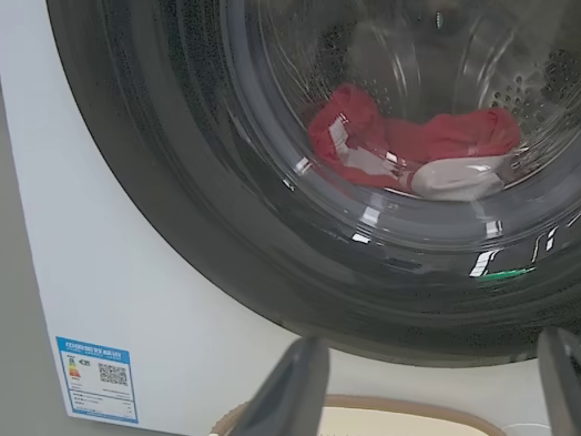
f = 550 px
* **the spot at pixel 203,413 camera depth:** 56.7 centimeters.
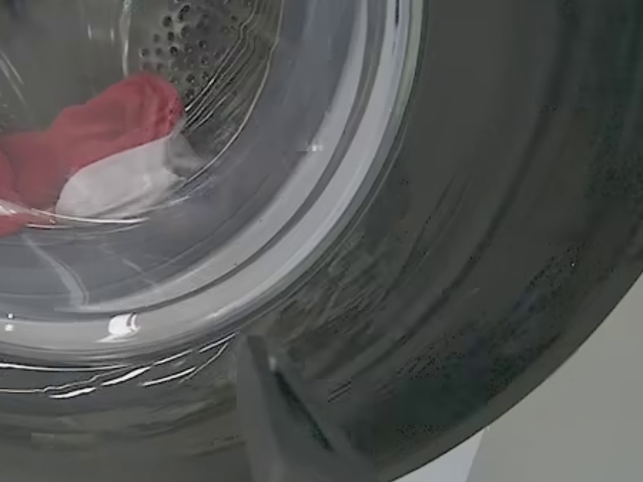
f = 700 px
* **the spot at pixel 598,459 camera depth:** 74.8 centimeters.
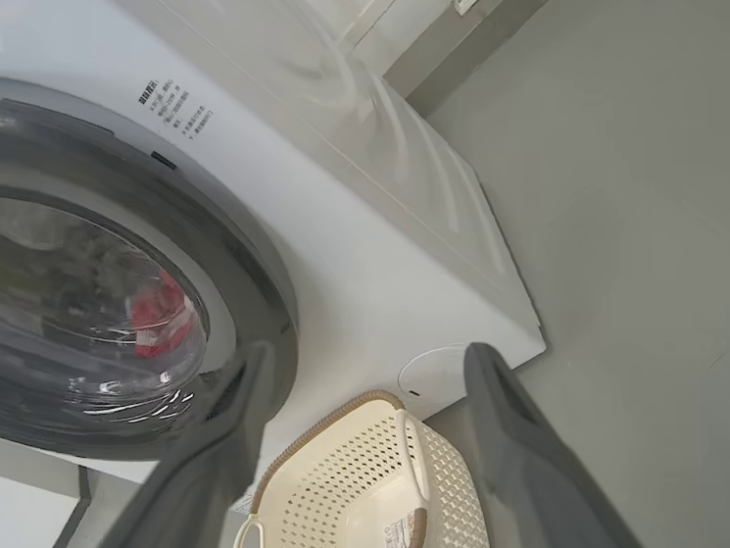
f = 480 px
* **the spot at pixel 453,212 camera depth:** 55.6 centimeters.
